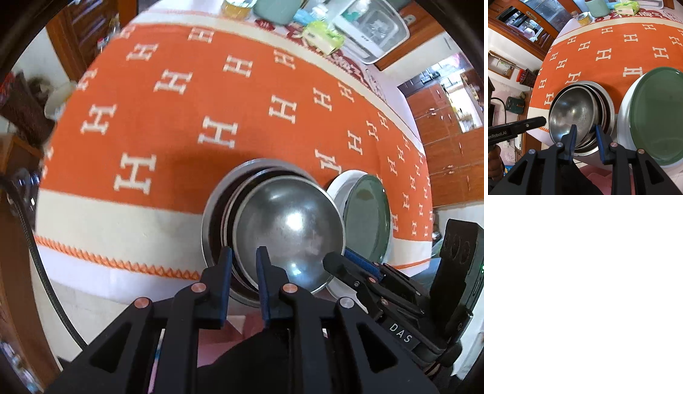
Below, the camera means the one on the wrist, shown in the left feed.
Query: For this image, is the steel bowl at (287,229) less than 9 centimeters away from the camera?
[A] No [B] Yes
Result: [A] No
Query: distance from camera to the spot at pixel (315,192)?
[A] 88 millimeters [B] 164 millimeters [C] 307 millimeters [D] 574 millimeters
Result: [B] 164 millimeters
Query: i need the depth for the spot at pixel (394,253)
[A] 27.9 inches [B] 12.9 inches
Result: [B] 12.9 inches
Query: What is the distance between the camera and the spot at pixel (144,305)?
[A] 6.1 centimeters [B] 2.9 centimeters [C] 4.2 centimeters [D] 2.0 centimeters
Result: [A] 6.1 centimeters
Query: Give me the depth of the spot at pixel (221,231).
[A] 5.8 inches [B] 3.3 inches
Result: [A] 5.8 inches
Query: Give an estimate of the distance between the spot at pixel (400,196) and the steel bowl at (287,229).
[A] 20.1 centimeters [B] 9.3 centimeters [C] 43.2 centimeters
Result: [C] 43.2 centimeters
